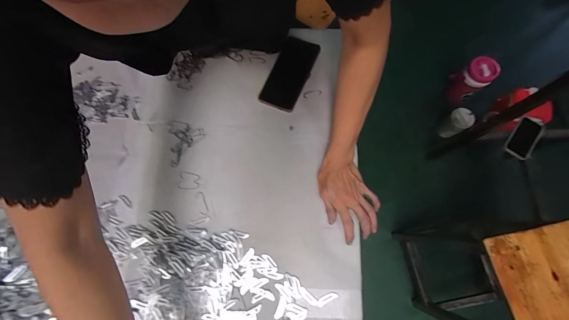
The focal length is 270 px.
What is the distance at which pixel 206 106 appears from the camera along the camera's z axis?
570mm

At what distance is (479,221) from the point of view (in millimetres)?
1131

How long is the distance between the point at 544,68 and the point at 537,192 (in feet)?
2.172

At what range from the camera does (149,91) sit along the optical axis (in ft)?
1.928

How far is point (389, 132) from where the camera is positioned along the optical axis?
1.578 meters

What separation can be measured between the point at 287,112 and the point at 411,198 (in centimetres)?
106.5

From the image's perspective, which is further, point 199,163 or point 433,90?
point 433,90

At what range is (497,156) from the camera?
1121mm

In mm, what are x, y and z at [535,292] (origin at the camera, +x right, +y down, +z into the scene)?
(559, 296, 609)

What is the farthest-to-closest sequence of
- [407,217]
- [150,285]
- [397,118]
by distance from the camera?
[397,118], [407,217], [150,285]

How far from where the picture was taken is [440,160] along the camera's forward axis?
134.7 cm

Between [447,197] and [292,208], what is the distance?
3.423 ft

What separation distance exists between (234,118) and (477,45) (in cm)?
154.3

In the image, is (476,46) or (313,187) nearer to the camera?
(313,187)

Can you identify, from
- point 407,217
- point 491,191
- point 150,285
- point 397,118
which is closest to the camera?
point 150,285

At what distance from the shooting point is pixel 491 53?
142.7 cm

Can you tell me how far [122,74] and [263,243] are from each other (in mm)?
483

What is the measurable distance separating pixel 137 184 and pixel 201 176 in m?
0.131

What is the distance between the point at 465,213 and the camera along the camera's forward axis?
1184 millimetres

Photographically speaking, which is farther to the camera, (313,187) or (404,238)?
(404,238)

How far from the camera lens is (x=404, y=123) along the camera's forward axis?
59.93 inches

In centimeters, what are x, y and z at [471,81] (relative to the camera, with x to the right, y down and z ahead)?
(81.2, -34.4, 118.9)

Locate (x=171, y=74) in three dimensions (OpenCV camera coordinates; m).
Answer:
(-0.248, -0.186, 0.597)
